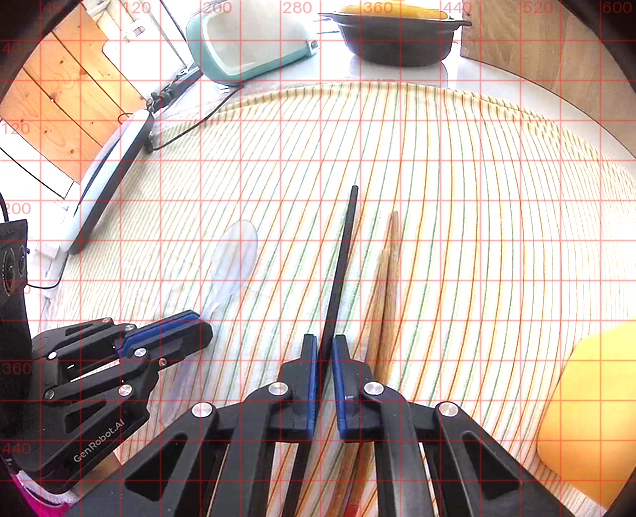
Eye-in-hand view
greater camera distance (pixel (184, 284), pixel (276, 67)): pixel (276, 67)
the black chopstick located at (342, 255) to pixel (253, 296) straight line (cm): 6.0
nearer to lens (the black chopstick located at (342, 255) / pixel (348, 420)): pixel (348, 420)
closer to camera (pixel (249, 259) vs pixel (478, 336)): pixel (478, 336)
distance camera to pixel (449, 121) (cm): 15.9
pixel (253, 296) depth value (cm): 14.7
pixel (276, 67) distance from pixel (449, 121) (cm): 26.0
